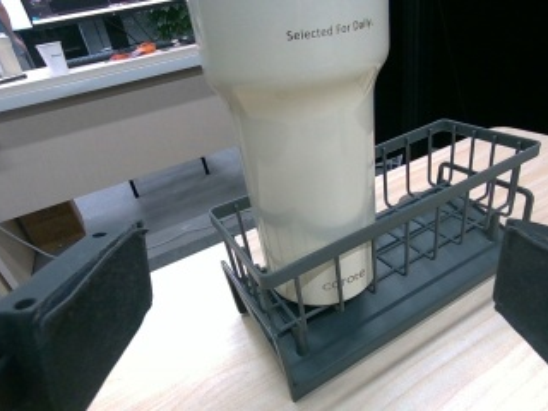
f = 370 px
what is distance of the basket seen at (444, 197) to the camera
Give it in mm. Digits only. 231
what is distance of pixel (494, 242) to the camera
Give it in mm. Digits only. 304
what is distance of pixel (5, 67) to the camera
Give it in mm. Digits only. 1384
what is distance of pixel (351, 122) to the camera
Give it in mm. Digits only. 183
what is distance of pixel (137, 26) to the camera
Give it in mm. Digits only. 3516
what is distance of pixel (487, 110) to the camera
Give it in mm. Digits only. 1250
